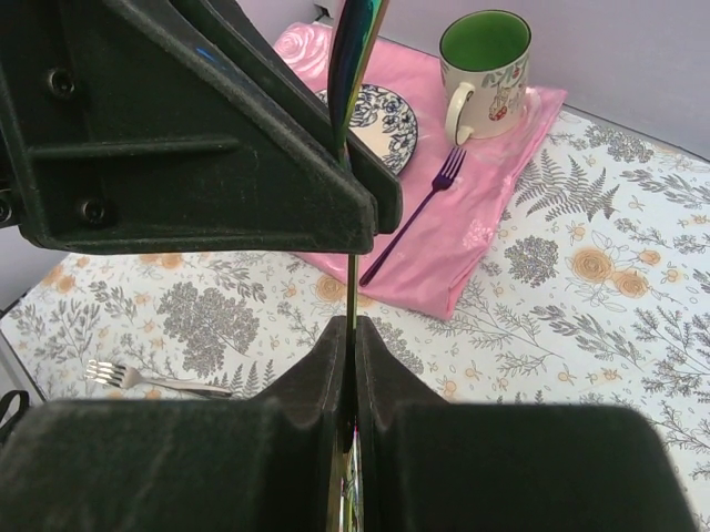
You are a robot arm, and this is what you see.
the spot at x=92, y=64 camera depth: 0.099 m
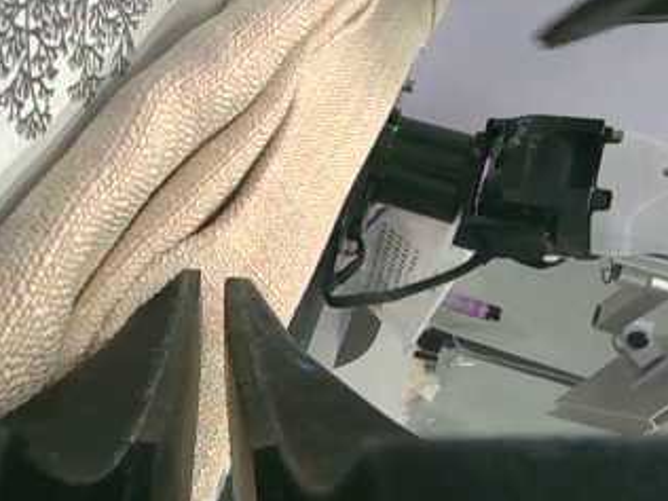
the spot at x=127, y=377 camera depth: 0.092 m
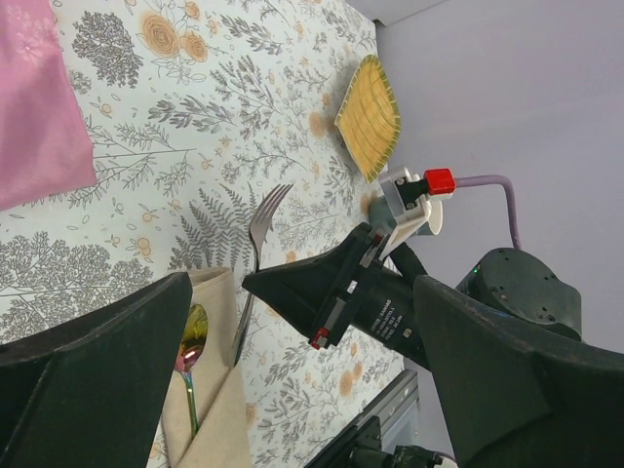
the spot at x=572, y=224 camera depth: 0.638 m
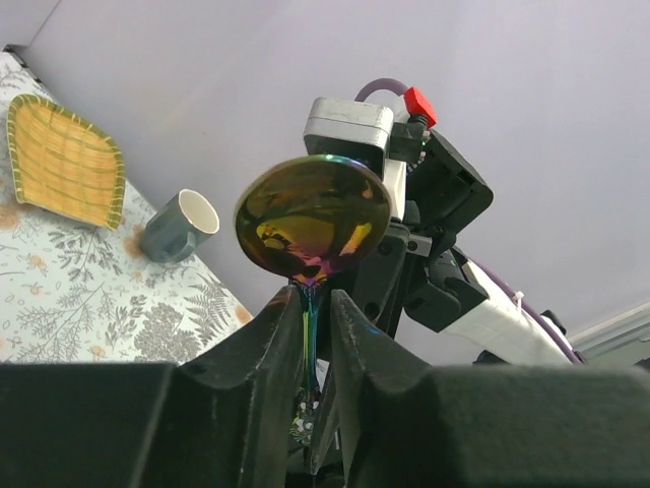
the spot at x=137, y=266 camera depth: 0.609 m
